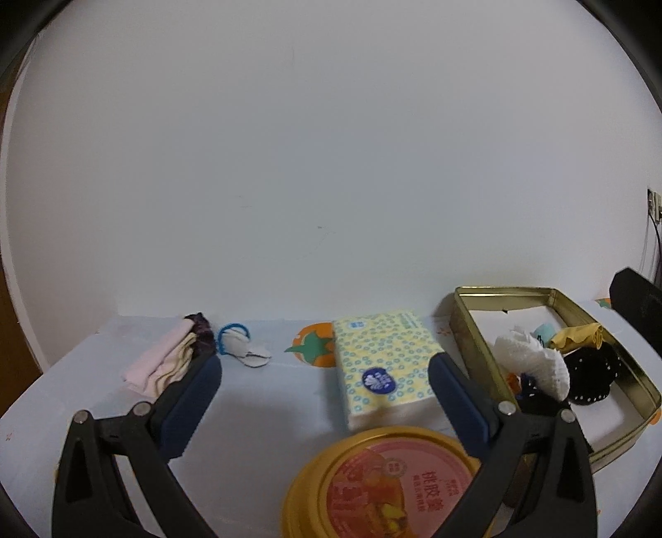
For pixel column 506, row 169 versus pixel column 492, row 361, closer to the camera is pixel column 492, row 361.
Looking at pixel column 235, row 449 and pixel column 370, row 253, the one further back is pixel column 370, row 253.
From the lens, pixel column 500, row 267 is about 32.6 centimetres away.
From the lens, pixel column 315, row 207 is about 31.9 centimetres away.
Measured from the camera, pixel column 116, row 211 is 34.4 centimetres away.
